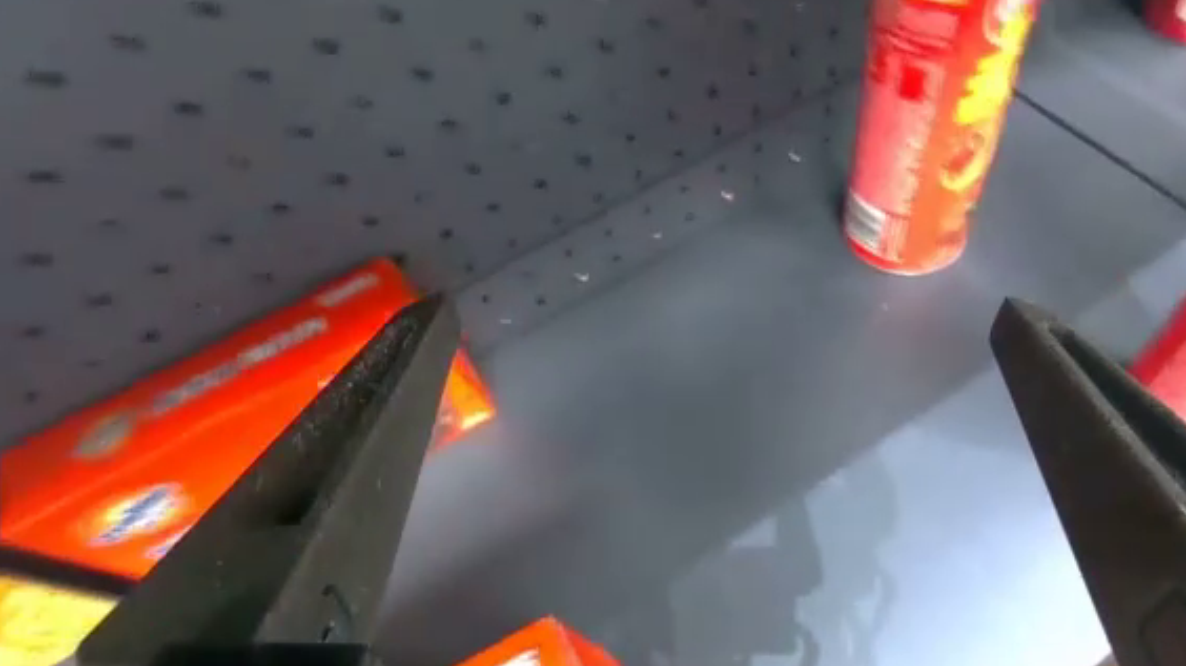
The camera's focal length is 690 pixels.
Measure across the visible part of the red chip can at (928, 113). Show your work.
Actual size ≈ 6.4 cm
Opposite edges: (862, 101), (1000, 127)
Size in pixels = sqrt((1000 - 862)^2 + (127 - 101)^2) = 140 px
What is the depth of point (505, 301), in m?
0.384
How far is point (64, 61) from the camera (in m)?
0.210
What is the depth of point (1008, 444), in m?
0.331
